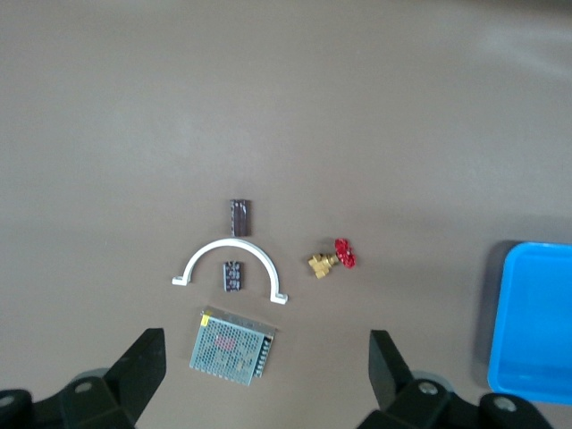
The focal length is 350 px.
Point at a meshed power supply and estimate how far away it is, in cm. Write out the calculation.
Pixel: (233, 343)
Opposite edges: (197, 336), (266, 358)
Apparent size = sqrt((266 - 197)^2 + (358 - 336)^2) = 72 px
Real size ≈ 12.5 cm
Distance = focal length * real size / apparent size = 350 * 12.5 / 72 = 60.8 cm
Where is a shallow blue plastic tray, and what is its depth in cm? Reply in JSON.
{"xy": [531, 353], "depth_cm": 58.8}
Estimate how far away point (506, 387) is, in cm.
57.3
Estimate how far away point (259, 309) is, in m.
0.614
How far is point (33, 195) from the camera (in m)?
0.616
